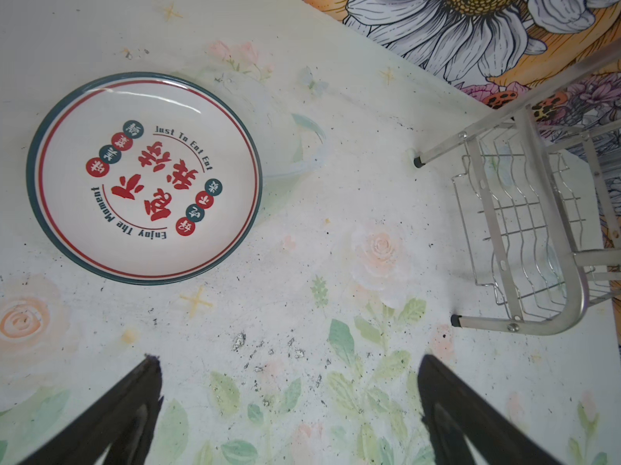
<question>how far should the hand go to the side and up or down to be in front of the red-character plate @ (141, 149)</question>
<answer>15.0 centimeters left / 3.1 centimeters up</answer>
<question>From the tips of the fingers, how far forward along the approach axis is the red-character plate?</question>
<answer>21.4 centimeters</answer>
